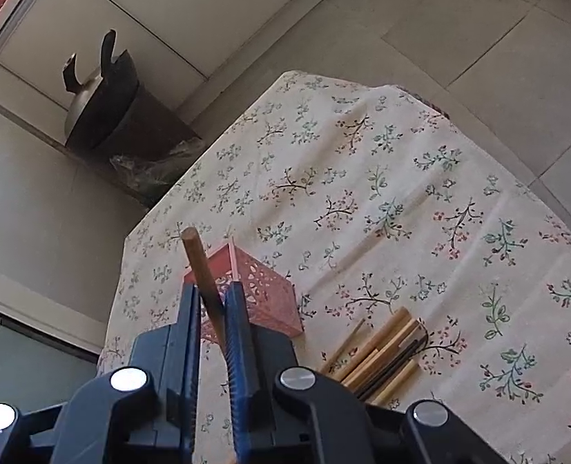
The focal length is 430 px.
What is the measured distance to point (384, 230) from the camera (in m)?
0.423

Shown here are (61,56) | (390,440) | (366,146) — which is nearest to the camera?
(390,440)

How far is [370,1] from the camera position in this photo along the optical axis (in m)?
1.094

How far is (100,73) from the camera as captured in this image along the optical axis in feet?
3.273

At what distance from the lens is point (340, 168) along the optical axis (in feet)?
1.669

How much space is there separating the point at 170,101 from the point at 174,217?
2.702ft

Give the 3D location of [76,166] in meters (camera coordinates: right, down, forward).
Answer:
(-0.614, -0.188, 1.138)

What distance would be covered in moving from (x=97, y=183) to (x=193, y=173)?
0.628m

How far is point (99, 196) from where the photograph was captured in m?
1.159

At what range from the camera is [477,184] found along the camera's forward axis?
1.225 ft

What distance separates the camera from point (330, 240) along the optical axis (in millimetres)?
466

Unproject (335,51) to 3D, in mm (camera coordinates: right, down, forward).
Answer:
(153, -493, 1102)

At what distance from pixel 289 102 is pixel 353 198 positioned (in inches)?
9.10

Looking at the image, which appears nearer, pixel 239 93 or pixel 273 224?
pixel 273 224

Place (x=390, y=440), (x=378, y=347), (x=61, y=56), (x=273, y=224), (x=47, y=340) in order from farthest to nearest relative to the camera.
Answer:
(x=61, y=56) → (x=47, y=340) → (x=273, y=224) → (x=378, y=347) → (x=390, y=440)

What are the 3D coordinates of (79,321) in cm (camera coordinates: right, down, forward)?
(-37.2, 17.3, 70.7)

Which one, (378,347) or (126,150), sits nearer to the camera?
(378,347)

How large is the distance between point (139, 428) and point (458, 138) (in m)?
0.420

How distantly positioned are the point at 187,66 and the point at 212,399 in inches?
44.83

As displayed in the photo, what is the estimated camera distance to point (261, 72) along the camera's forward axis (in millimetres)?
1309

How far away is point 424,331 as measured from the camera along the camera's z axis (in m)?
0.348

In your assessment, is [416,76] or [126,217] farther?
[126,217]

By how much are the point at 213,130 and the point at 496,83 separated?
890 millimetres
